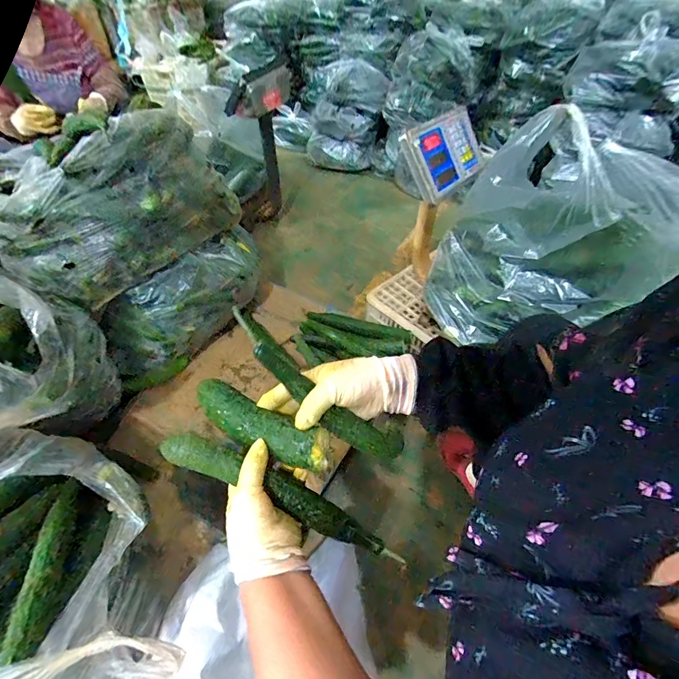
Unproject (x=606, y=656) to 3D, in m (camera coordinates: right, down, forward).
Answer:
(0.115, 0.136, 0.155)

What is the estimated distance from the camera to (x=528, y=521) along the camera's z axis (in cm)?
22.0

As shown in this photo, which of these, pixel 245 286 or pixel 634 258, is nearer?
pixel 634 258

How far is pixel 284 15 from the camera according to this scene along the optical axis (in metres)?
1.88

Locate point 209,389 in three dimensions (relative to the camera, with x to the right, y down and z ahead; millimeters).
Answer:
(-170, 66, 465)

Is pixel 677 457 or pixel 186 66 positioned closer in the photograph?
pixel 677 457

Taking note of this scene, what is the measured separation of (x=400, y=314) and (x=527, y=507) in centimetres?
74.7

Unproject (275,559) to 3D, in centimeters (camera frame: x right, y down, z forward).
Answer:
(-5.6, 19.2, 31.0)

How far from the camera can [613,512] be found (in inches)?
7.37

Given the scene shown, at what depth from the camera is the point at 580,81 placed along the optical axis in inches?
55.23

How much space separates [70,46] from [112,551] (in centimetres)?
165.1

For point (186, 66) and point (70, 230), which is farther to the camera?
point (186, 66)

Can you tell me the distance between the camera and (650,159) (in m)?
0.60

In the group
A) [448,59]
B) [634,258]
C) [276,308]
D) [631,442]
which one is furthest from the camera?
[448,59]

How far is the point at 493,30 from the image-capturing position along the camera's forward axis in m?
1.58

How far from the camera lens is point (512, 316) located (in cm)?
64.1

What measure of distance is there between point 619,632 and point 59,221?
2.705 ft

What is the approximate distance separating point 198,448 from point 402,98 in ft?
5.68

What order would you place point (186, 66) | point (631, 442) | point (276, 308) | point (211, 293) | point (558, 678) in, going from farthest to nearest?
1. point (186, 66)
2. point (276, 308)
3. point (211, 293)
4. point (631, 442)
5. point (558, 678)

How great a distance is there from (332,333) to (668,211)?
2.085 ft

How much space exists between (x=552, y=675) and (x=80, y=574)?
1.600 feet

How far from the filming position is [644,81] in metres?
1.28

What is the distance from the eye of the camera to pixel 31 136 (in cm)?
123.6
